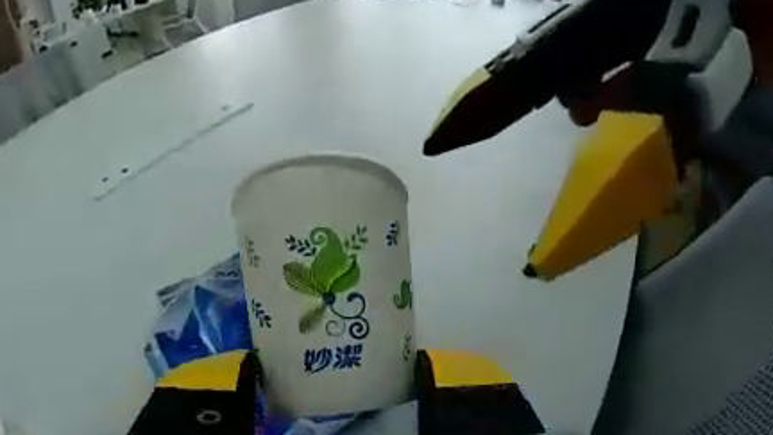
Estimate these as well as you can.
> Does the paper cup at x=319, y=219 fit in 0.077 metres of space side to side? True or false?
true
